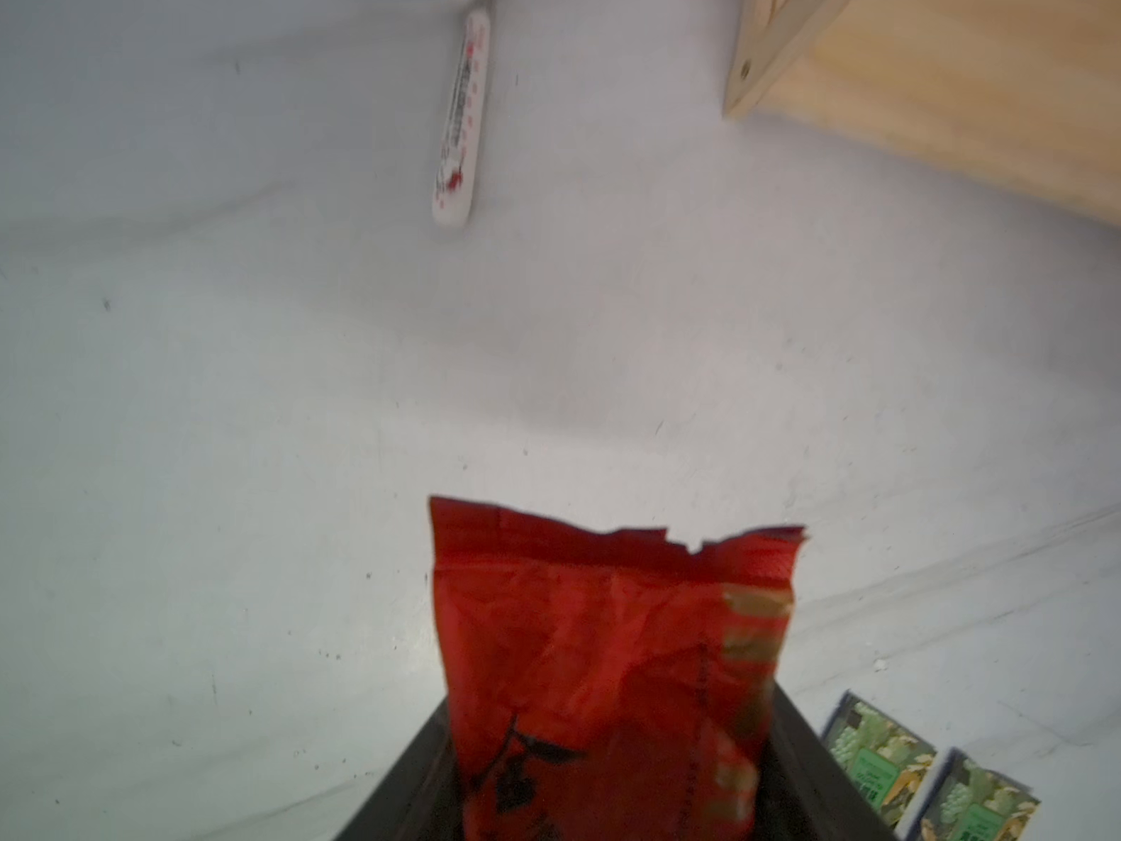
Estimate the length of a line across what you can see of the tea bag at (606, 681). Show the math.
Physical span ≈ 4.7 cm
Opposite edges: (443, 668), (771, 695)
Apparent span = √((771 - 443)² + (695 - 668)²) = 329 px
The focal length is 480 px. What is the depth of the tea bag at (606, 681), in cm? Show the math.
Distance from the camera = focal length × physical span / apparent span = 480 × 4.7 / 329 = 6.9 cm
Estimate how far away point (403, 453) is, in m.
0.21
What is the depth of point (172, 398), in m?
0.19
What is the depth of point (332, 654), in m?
0.21
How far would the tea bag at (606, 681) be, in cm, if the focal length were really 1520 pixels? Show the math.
Distance from the camera = focal length × physical span / apparent span = 1520 × 4.7 / 329 = 21.7 cm
